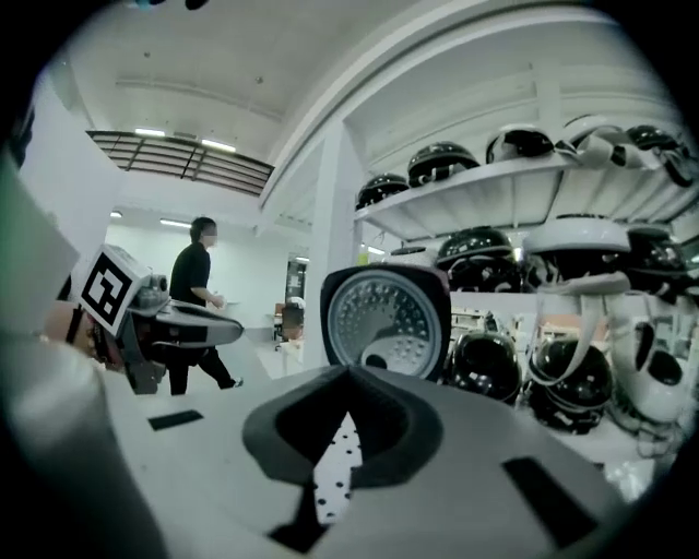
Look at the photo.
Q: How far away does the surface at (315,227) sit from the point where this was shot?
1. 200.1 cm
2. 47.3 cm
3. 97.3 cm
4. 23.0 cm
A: 3. 97.3 cm
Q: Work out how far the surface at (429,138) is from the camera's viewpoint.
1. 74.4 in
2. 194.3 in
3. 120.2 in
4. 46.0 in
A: 4. 46.0 in
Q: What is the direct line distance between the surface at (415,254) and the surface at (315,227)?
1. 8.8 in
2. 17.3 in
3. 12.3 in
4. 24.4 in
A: 4. 24.4 in
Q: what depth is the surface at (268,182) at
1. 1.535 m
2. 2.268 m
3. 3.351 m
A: 2. 2.268 m
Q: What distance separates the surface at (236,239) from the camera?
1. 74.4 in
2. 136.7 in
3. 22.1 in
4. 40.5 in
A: 2. 136.7 in
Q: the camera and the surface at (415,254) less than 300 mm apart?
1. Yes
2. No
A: 2. No
